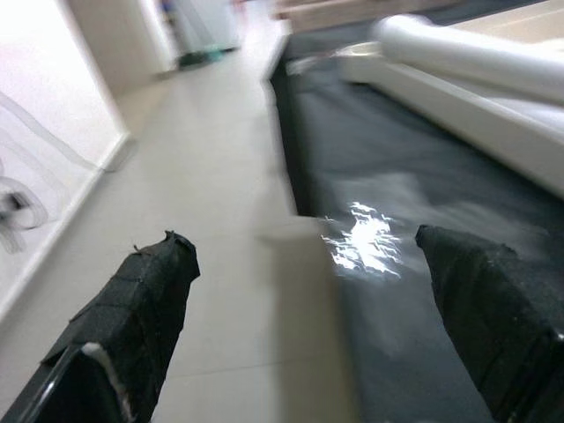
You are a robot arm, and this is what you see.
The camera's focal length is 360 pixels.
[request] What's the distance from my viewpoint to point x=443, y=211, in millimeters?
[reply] Approximately 265 millimeters.
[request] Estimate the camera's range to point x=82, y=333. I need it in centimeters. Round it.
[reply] That's 6 centimeters.
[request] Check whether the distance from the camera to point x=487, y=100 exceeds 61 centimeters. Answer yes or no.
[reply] no
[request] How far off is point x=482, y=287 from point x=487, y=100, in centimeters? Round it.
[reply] Just about 30 centimeters.
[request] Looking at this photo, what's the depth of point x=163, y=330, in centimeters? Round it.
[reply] About 8 centimeters from the camera.
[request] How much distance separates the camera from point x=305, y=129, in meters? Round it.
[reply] It's 0.42 meters away.
